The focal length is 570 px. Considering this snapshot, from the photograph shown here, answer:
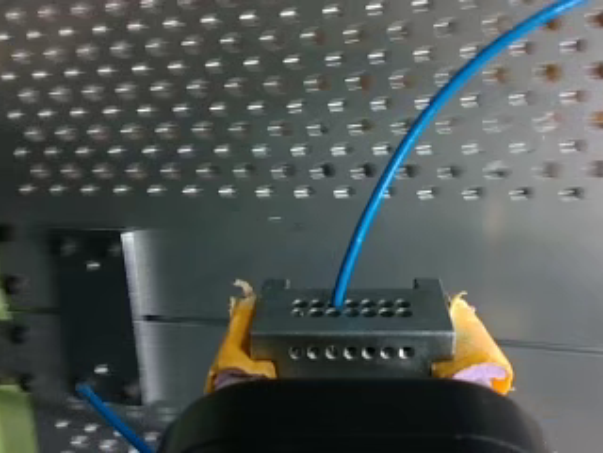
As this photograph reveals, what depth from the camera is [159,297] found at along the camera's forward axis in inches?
12.18

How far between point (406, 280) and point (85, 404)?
0.204m

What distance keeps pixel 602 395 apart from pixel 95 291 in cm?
25.9

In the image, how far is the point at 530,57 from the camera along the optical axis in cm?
23.1

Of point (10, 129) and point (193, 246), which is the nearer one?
point (193, 246)

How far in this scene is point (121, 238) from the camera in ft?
1.001

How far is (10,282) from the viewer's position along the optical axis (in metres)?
0.339

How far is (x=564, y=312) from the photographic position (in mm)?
242

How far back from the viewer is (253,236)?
0.935 feet

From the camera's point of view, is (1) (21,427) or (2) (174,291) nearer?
(2) (174,291)

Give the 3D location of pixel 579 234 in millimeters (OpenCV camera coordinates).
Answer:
(119, 4, 235)

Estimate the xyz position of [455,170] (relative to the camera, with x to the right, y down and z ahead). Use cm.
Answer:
(6.8, -2.5, 24.8)

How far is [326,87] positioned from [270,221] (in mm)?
70

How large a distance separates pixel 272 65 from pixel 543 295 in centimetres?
16.1

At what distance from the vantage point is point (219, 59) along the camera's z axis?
0.275 metres

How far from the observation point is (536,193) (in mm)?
239

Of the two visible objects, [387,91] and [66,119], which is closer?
[387,91]

